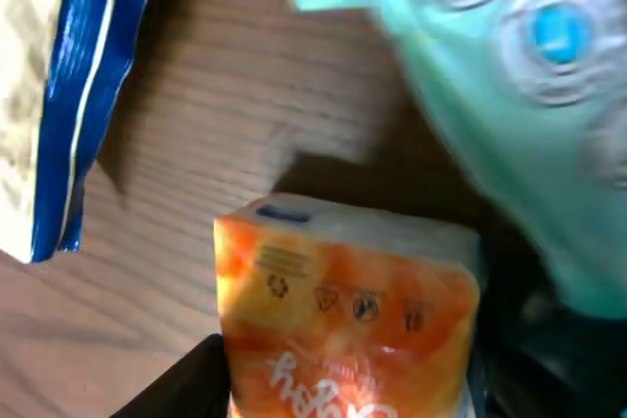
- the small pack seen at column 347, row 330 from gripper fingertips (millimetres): 26
